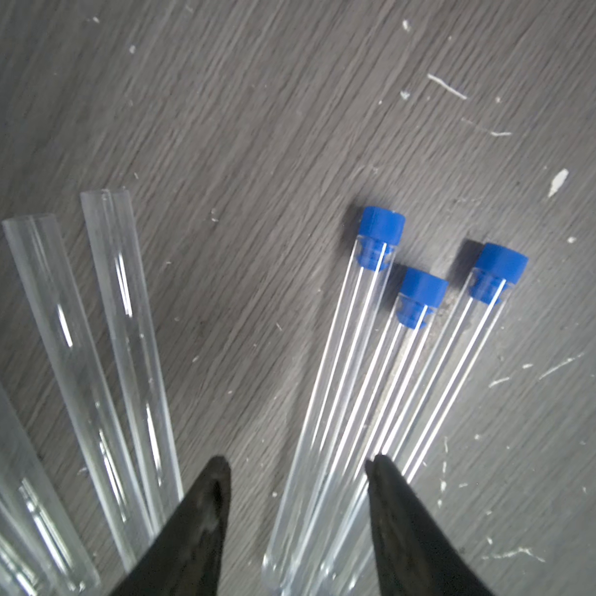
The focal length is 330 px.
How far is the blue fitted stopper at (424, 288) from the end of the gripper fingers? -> 77 mm
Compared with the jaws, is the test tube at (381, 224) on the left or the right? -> right
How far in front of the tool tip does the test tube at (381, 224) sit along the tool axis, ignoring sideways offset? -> 52 mm
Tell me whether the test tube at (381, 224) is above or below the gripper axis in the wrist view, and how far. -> up: 55 mm
